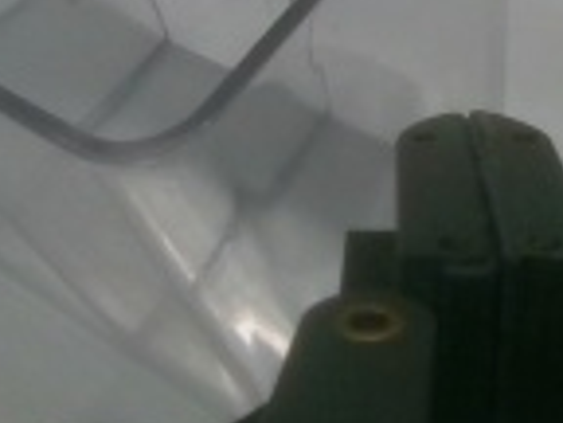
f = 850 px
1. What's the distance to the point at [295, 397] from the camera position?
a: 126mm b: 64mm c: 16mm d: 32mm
b
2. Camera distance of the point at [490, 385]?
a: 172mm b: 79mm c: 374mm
b
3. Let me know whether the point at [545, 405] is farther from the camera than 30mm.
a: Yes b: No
a
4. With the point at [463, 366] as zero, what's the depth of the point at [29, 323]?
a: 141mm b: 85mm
b
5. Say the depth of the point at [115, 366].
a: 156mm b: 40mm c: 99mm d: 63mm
a
